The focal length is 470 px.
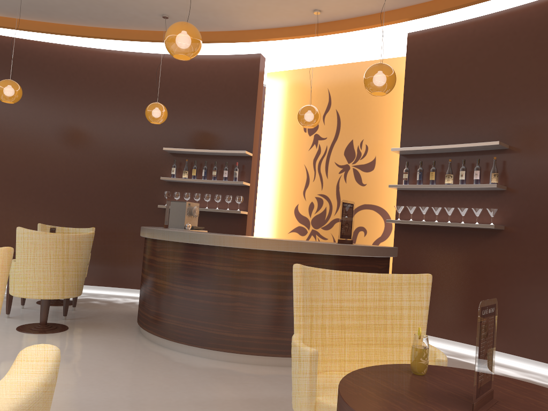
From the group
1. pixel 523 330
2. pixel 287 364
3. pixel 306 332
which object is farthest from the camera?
pixel 523 330

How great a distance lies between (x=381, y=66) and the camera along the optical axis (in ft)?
14.0

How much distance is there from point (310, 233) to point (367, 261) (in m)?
2.85

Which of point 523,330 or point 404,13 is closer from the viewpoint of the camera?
point 523,330

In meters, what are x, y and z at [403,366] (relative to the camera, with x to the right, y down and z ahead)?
(0.52, 0.64, 1.90)

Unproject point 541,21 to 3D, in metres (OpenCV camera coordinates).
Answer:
(2.78, -1.91, 4.93)

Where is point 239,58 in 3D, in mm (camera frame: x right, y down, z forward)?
(-526, -2248, 7235)

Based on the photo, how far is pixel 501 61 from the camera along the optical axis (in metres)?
5.22

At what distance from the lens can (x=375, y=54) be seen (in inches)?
276

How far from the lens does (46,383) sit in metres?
0.51

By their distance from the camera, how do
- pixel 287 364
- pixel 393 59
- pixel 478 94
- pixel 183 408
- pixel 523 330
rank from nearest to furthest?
pixel 183 408 → pixel 287 364 → pixel 523 330 → pixel 478 94 → pixel 393 59

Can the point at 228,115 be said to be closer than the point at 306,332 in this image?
No

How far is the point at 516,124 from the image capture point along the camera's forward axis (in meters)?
5.03

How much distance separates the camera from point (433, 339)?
5.57 meters

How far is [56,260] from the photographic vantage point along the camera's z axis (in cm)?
453

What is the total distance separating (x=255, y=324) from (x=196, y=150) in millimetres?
3613

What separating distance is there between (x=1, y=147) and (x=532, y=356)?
24.6 feet

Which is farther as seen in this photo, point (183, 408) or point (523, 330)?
point (523, 330)

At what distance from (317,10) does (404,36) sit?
1.24 metres

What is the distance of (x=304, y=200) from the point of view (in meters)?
7.42

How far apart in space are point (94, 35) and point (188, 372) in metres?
5.51

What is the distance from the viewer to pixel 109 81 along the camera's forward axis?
7459mm

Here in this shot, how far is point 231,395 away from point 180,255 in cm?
149
